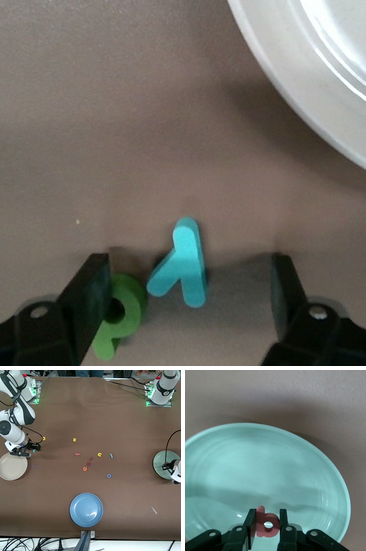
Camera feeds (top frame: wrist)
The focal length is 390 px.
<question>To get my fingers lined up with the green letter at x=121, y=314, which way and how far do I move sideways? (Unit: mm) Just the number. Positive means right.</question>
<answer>-29</answer>
